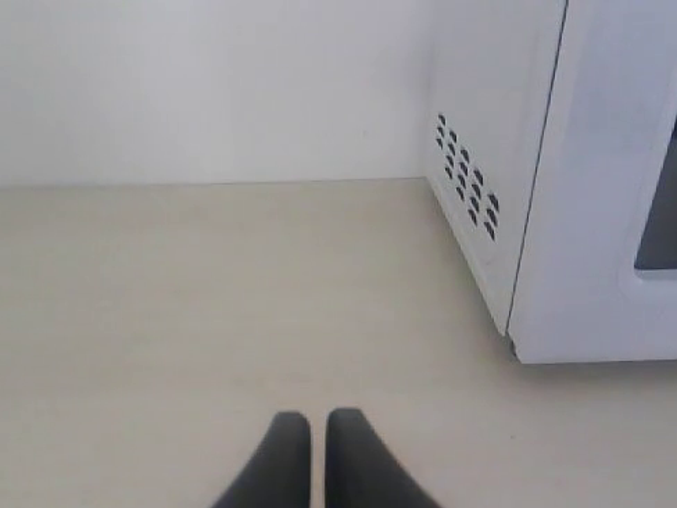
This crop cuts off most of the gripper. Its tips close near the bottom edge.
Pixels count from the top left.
the microwave at column 613, row 182 target offset from the fingertips (centimeters) ... right by 14.4, up by 0.8, forward by 24.0
